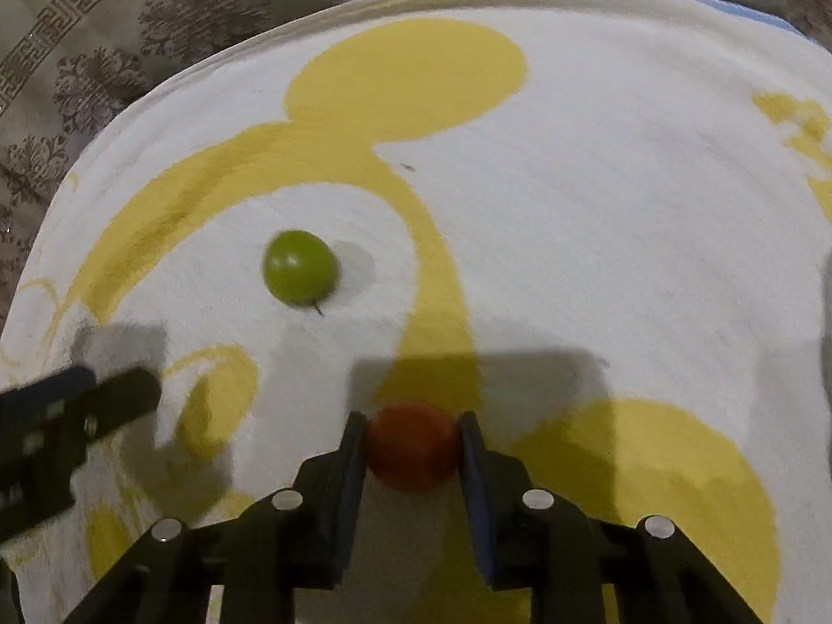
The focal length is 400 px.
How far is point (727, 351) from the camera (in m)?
0.102
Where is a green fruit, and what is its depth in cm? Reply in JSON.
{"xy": [298, 260], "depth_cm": 13.7}
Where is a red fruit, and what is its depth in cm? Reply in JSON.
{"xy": [411, 443], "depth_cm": 10.4}
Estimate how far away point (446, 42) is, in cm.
19.3
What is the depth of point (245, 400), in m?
0.144
